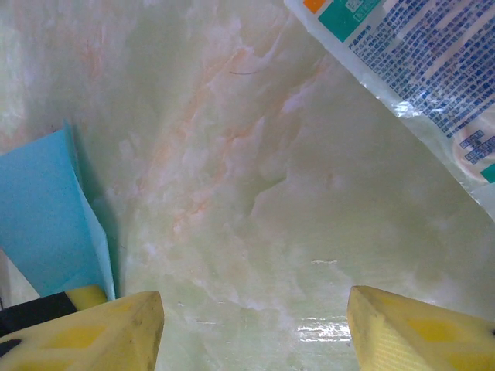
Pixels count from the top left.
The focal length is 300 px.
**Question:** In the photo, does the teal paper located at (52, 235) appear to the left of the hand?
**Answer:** yes

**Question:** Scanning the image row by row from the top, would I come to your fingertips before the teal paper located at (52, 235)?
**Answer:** no

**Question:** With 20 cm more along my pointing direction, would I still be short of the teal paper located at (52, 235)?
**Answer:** no

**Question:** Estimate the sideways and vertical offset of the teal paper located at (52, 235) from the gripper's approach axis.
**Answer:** left by 16.1 cm; down by 6.5 cm

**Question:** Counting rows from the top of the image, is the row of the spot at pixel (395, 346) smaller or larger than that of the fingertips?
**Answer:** larger

